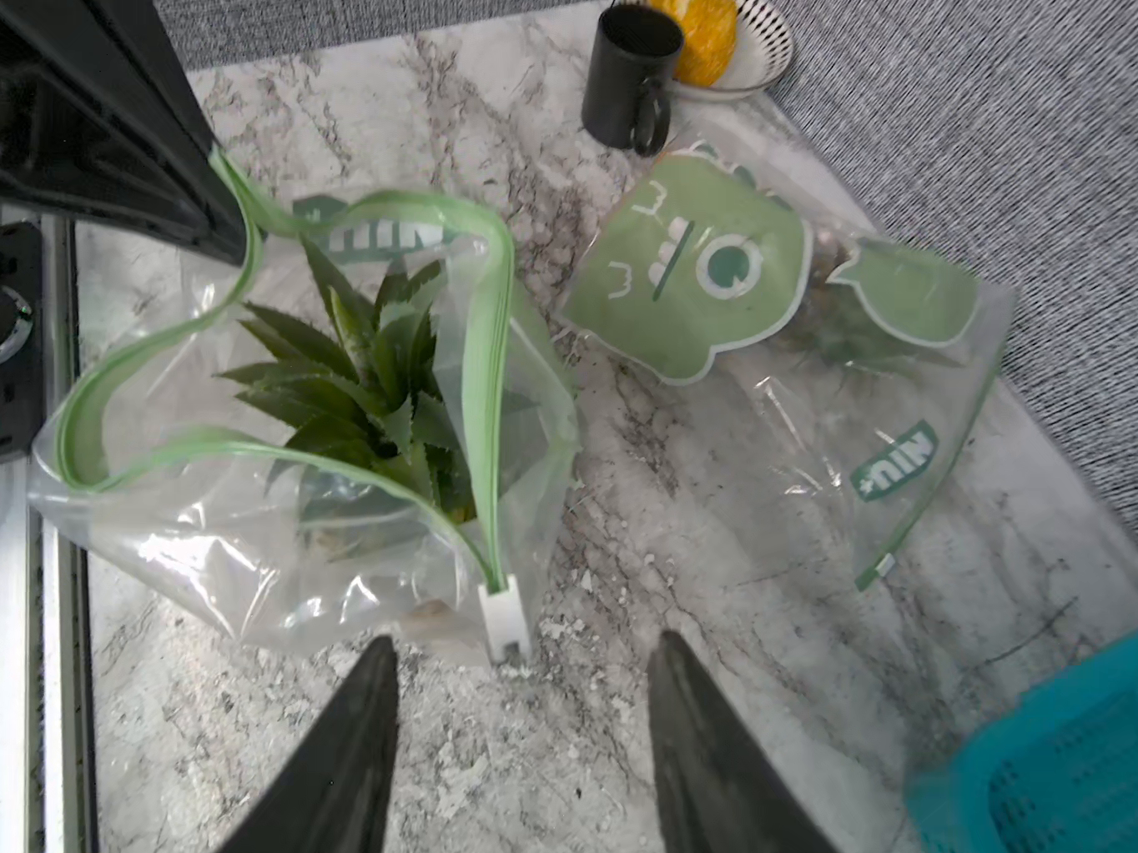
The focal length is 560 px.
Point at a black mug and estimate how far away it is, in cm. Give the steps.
Location: (622, 109)
Endpoints: (588, 71), (664, 84)
Size in pixels = √((664 - 588)² + (84 - 71)²) = 77 px
Real size ≈ 7.5 cm
Distance = focal length · real size / size in pixels = 560 · 7.5 / 77 = 54.5 cm
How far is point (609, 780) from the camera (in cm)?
33.4
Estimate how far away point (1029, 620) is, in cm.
39.7
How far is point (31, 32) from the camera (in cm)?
13.4
